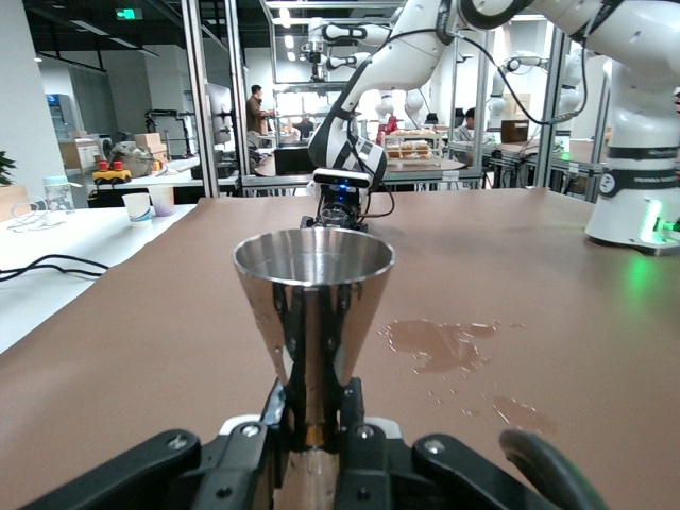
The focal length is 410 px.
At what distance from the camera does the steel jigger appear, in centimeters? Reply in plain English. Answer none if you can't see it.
That's 10.2 cm.
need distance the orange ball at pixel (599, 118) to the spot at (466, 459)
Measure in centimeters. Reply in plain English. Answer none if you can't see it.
none
